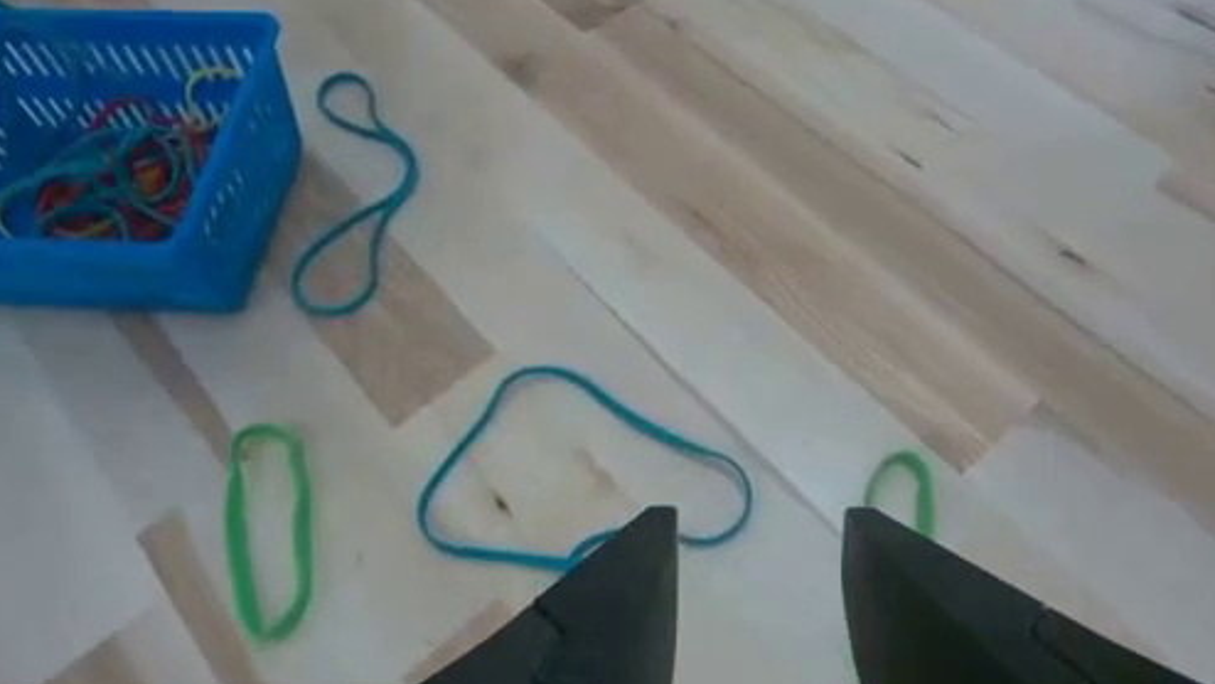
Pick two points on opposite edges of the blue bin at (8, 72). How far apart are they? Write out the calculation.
Real span ≈ 11.5 cm
Opposite edges: (95, 307), (99, 14)
Span in the image = √((99 − 95)² + (307 − 14)²) = 293 px
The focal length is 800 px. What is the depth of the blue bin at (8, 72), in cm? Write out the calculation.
Distance from the camera = focal length × real span ÷ span in the image = 800 × 11.5 ÷ 293 = 31.4 cm
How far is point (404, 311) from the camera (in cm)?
30.7
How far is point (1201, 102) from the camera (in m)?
0.342
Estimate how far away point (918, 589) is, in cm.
8.0
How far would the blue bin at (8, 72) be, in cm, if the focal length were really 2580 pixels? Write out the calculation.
Distance from the camera = focal length × real span ÷ span in the image = 2580 × 11.5 ÷ 293 = 101.3 cm
